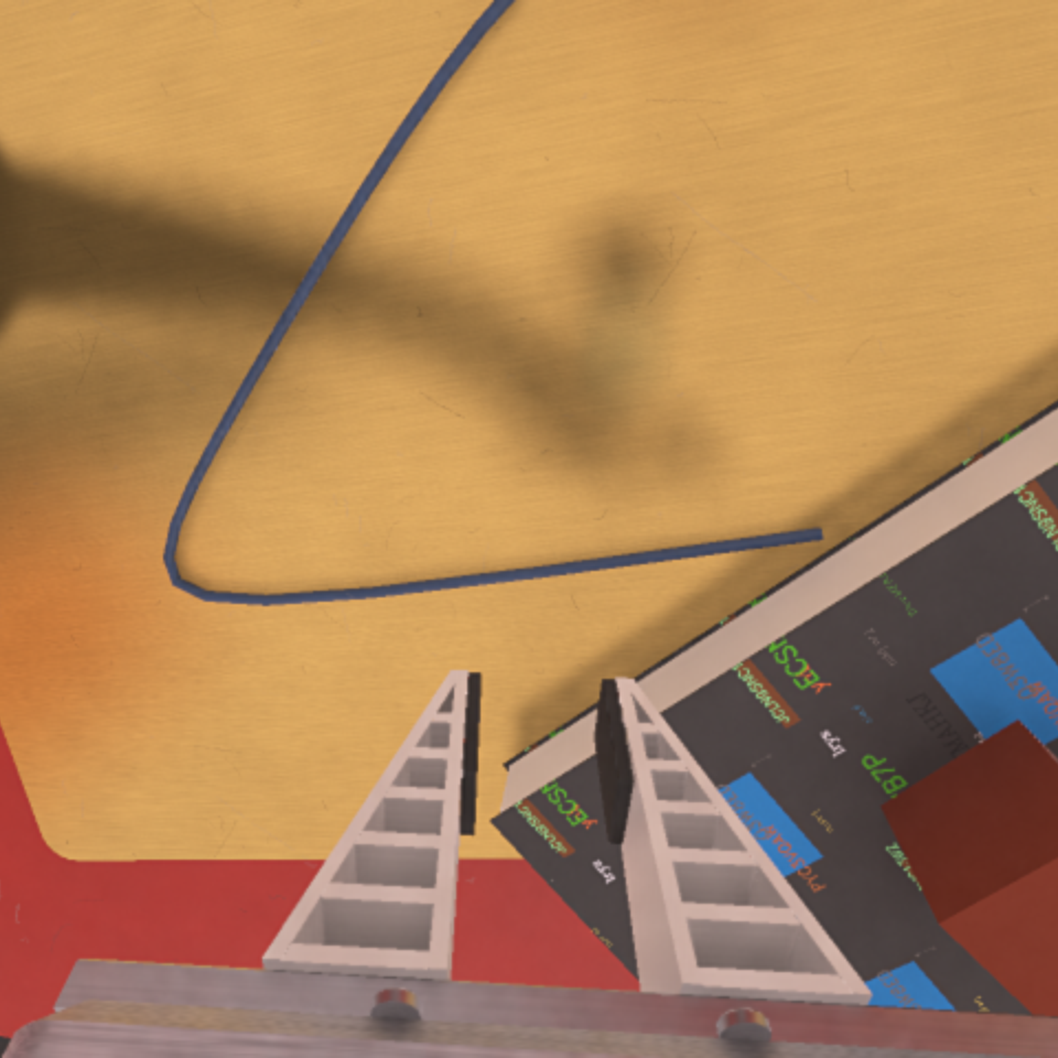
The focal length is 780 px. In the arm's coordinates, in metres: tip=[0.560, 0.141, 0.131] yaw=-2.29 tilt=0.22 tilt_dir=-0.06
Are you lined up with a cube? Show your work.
Cube: at (1039, 880)
Going straight down, the gripper lands at: (571, 518)
Offset right in the picture ≈ 0.108 m
Offset up in the picture ≈ -0.049 m
Picture right, in the arm's axes = (cos(yaw), sin(yaw)) = (cos(-2.29), sin(-2.29)) = (-0.659, -0.752)
Picture up, in the arm's axes = (-sin(yaw), cos(yaw)) = (0.752, -0.659)
Move = offset right * picture right + offset up * picture up = 0.108 * (-0.659, -0.752) + (-0.049) * (0.752, -0.659) = (-0.108, -0.049) m
Target = tip + move = (0.560, 0.141) + (-0.108, -0.049) = (0.452, 0.092) m
Length of the move = sqrt((-0.108)^2 + (-0.049)^2) = 0.119 m
Lined up (within 0.02 m)? 0.119 >= 0.02, so no
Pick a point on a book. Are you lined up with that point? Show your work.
Book: at (915, 684)
Going straight down, the gripper lands at: (571, 518)
Offset right in the picture ≈ 0.092 m
Offset up in the picture ≈ -0.027 m
Picture right, in the arm's axes = (cos(yaw), sin(yaw)) = (cos(-2.29), sin(-2.29)) = (-0.659, -0.752)
Picture up, in the arm's axes = (-sin(yaw), cos(yaw)) = (0.752, -0.659)
Move = offset right * picture right + offset up * picture up = 0.092 * (-0.659, -0.752) + (-0.027) * (0.752, -0.659) = (-0.081, -0.051) m
Target = tip + move = (0.560, 0.141) + (-0.081, -0.051) = (0.479, 0.090) m
Length of the move = sqrt((-0.081)^2 + (-0.051)^2) = 0.096 m
Lined up (within 0.02 m)? 0.096 >= 0.02, so no
